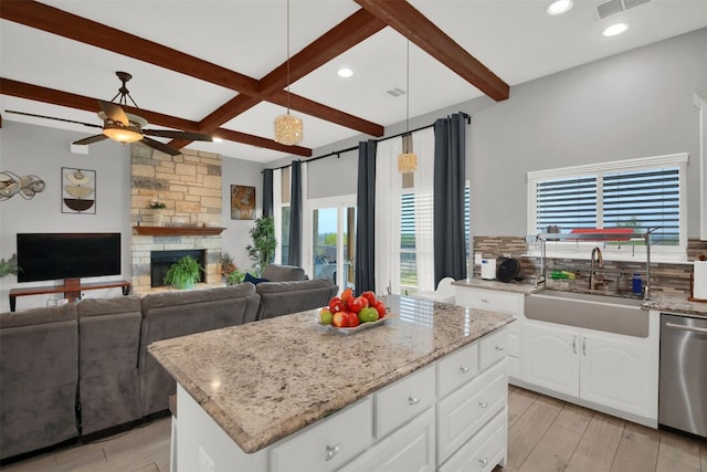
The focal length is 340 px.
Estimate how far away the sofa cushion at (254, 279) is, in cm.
436.3
